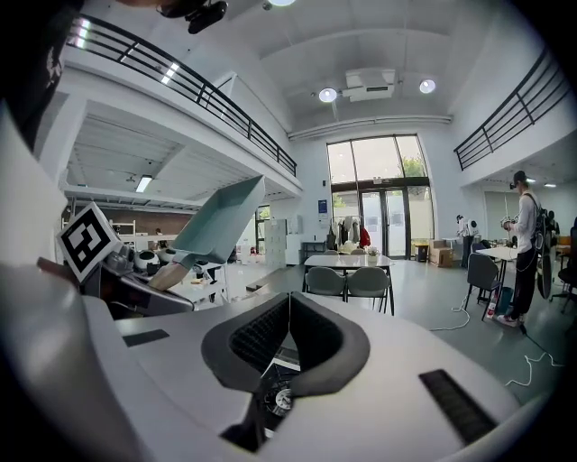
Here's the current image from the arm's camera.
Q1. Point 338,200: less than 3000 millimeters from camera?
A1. No

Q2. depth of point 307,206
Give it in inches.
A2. 196.4 inches

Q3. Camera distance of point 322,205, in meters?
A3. 4.773 meters

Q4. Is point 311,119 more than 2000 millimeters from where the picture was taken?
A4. Yes

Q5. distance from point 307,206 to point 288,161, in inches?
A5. 71.0 inches

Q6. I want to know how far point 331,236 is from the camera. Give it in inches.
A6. 175.1 inches

